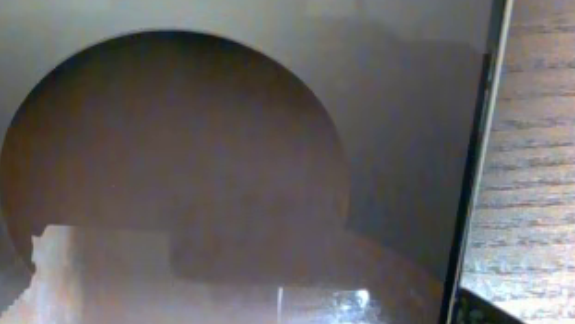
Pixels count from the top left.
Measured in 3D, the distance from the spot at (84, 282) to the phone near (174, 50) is 0.036 m.
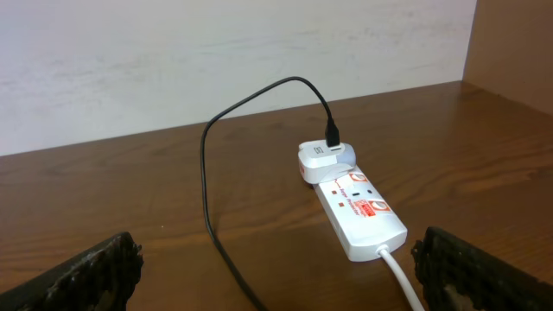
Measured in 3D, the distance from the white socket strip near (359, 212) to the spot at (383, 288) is 0.077 m.
